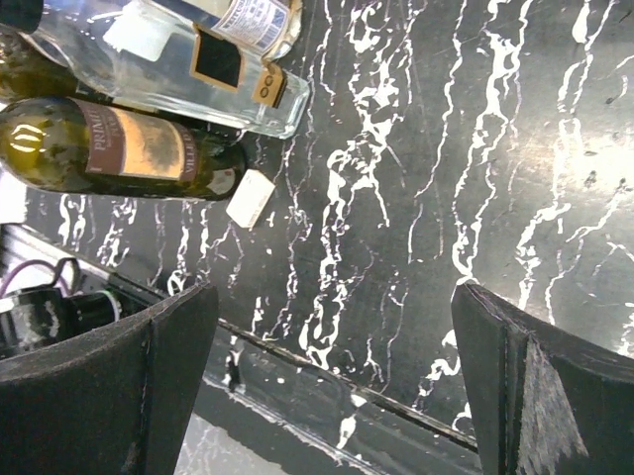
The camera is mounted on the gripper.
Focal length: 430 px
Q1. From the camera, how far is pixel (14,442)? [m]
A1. 0.06 metres

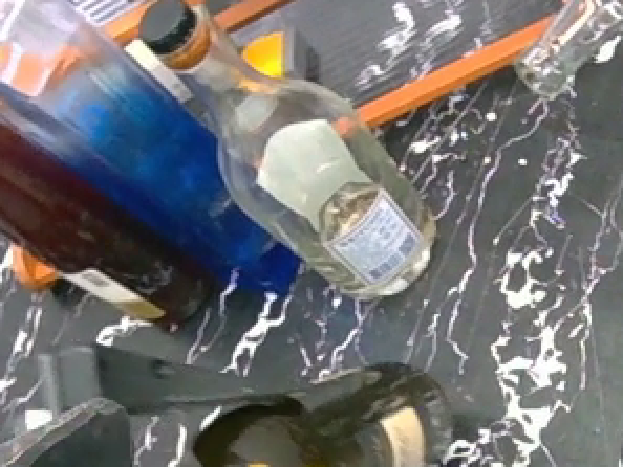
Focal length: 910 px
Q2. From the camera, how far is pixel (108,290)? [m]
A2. 0.66 metres

